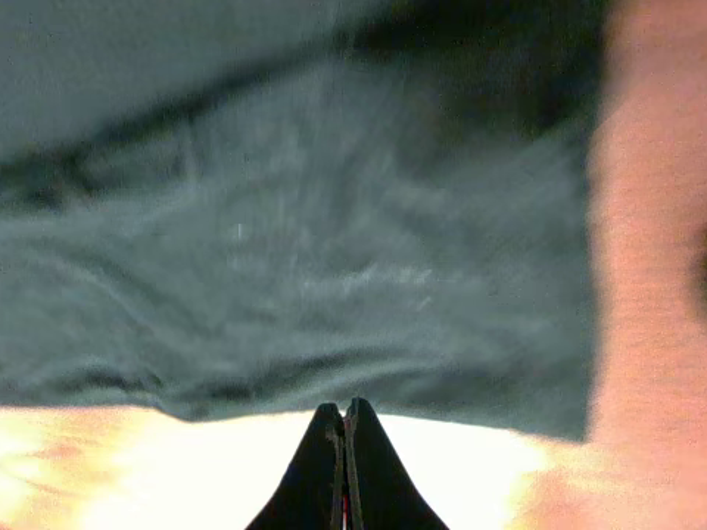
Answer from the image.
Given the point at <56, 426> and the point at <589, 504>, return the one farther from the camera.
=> point at <56, 426>
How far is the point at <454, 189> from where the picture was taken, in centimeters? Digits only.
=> 12.5
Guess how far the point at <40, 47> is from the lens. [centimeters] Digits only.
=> 12.3
